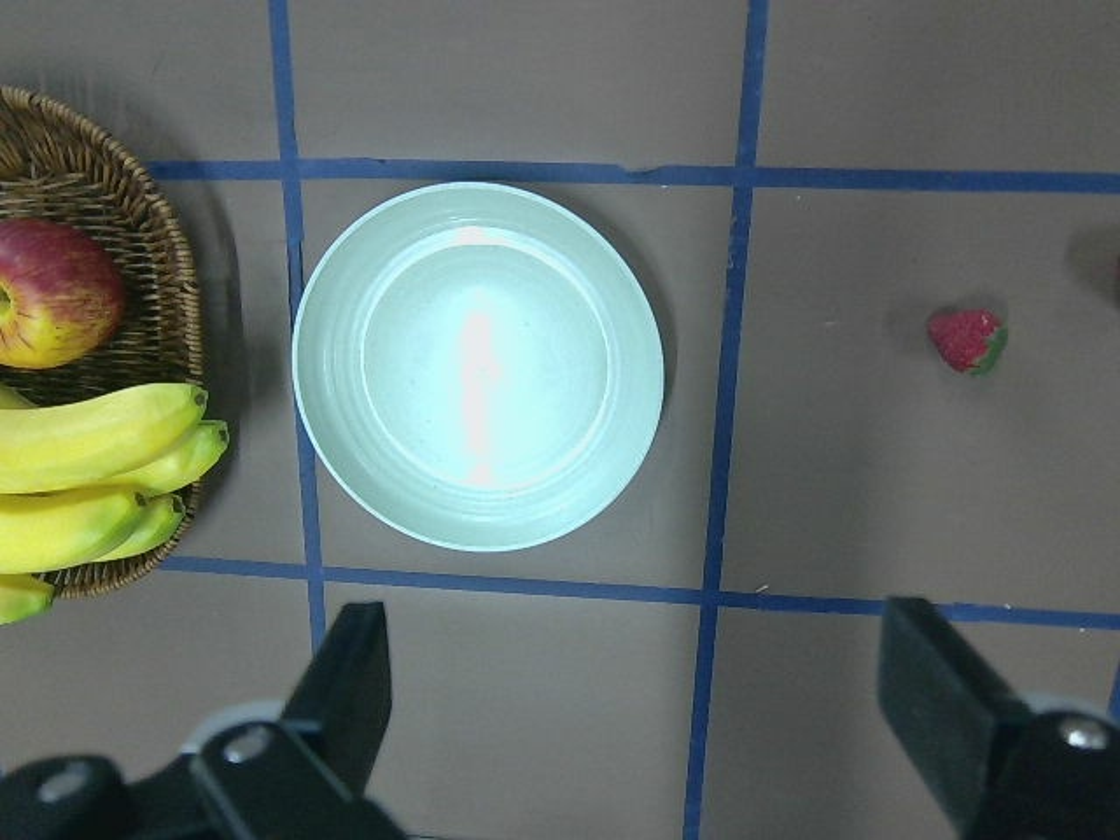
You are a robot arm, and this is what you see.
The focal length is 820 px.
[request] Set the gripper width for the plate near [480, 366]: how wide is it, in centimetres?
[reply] Best guess: 19.6 centimetres.
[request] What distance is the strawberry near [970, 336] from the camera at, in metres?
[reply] It's about 0.400 metres away.
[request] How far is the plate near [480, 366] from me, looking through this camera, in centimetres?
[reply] The camera is 44.6 centimetres from the plate near [480, 366].
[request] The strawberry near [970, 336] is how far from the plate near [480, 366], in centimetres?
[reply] 25.0 centimetres
